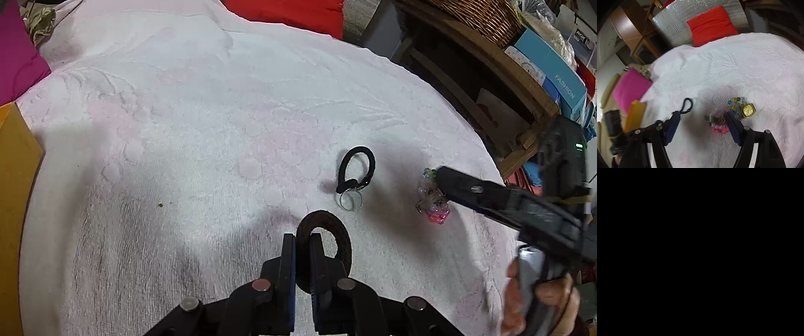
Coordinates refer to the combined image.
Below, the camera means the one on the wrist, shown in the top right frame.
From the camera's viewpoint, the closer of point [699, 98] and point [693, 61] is point [699, 98].
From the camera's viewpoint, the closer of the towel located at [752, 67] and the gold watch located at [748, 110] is the gold watch.
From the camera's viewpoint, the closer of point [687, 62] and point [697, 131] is point [697, 131].
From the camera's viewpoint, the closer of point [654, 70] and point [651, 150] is point [651, 150].
